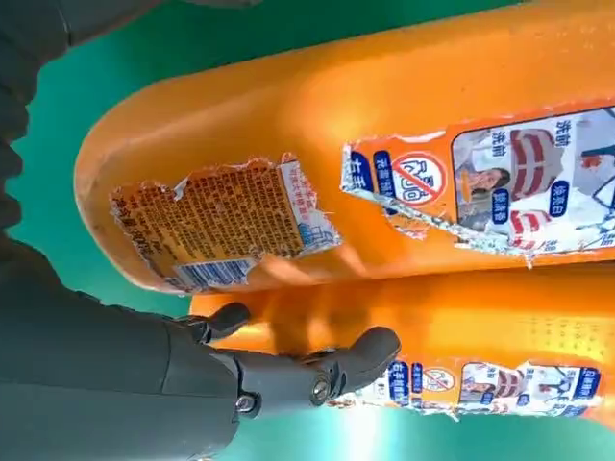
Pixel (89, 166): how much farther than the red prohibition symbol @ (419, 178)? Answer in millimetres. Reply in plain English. Around 23mm deeper.
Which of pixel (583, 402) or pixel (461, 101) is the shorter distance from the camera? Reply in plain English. Pretty sure it's pixel (461, 101).
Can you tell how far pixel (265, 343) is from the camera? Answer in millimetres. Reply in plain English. Pixel (265, 343) sits about 172mm away.
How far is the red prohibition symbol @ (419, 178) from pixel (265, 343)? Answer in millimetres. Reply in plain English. About 95mm, straight-line.
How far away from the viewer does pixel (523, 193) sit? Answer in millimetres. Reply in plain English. Looks like 115mm.
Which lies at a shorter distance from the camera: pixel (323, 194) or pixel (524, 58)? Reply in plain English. Pixel (524, 58) is closest.
